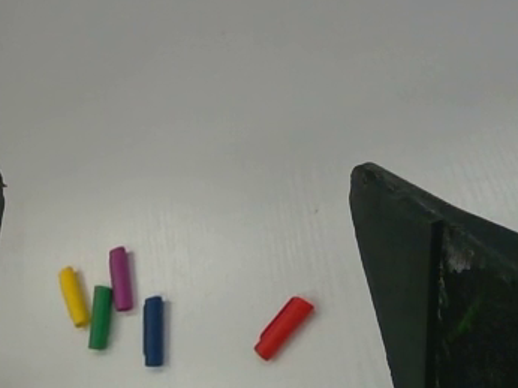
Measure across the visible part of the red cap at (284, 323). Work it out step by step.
Physical span: about 4.0 cm
Endpoints: (258, 354), (304, 301)
Apparent span = sqrt((304 - 258)^2 + (354 - 301)^2) = 70 px
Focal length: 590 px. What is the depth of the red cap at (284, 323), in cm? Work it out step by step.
Depth = focal length * physical span / apparent span = 590 * 4.0 / 70 = 33.7 cm
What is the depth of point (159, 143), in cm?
44.0
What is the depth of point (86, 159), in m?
0.464
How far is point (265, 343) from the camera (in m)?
0.335
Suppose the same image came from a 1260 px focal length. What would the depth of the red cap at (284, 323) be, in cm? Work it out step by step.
Depth = focal length * physical span / apparent span = 1260 * 4.0 / 70 = 72.0 cm
